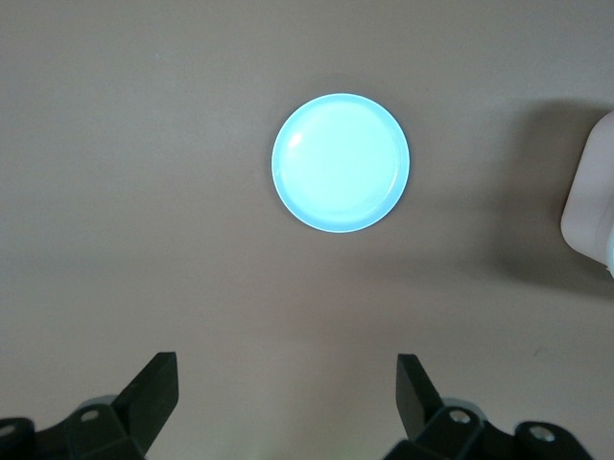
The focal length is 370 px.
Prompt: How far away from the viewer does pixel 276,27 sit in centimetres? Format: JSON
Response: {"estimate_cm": 48.8}

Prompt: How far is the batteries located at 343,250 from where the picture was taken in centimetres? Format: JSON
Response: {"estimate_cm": null}

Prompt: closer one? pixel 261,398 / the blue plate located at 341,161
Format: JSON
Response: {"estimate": "blue plate located at 341,161"}

